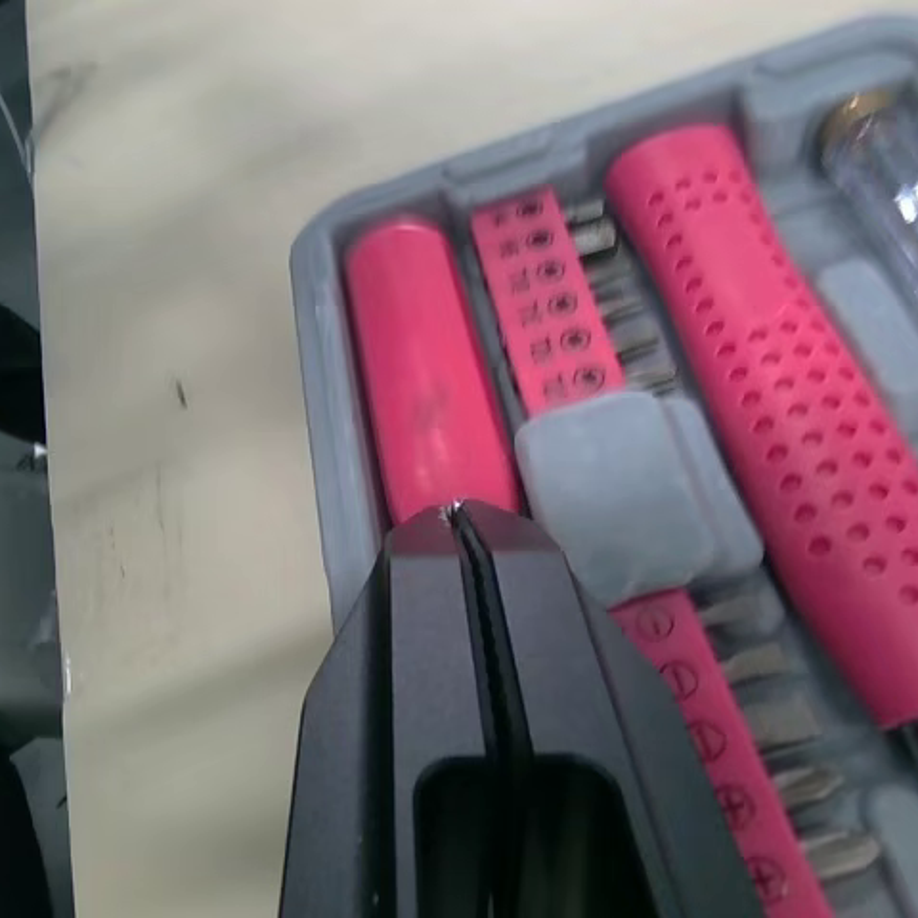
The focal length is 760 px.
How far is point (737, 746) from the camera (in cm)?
9.0
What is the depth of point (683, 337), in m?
0.119
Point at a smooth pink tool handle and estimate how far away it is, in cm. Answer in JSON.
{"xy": [867, 555], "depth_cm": 9.3}
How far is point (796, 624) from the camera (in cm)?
10.1
